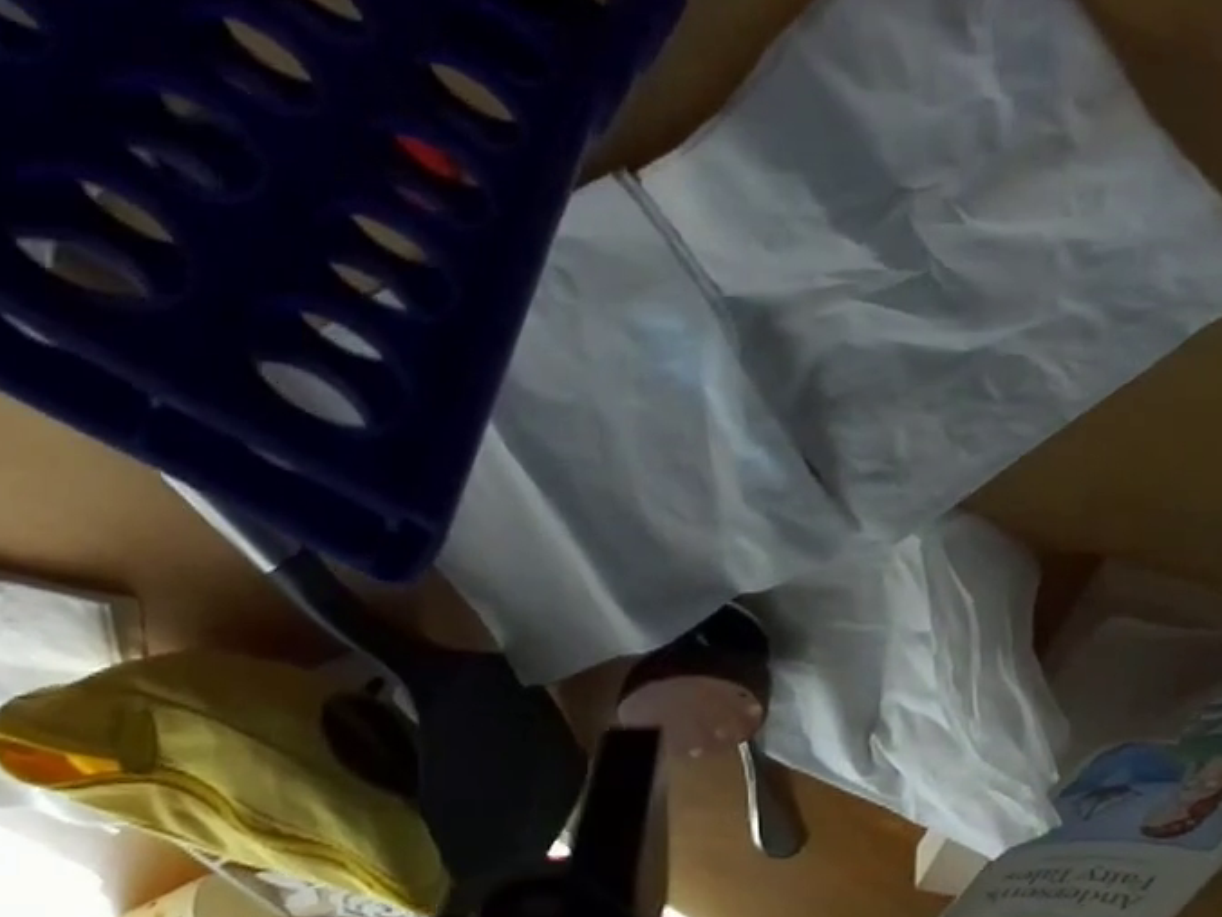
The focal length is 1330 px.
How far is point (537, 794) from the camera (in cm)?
56.8
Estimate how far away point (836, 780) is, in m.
0.599
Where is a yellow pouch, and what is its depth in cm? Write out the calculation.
Position in the image: (178, 738)
Opposite edges: (14, 700), (413, 804)
Size in pixels = √((413 − 14)² + (804 − 700)²) = 412 px
Actual size ≈ 16.6 cm
Depth = focal length × actual size ÷ size in pixels = 1330 × 16.6 ÷ 412 = 53.6 cm
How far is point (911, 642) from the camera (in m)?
0.525
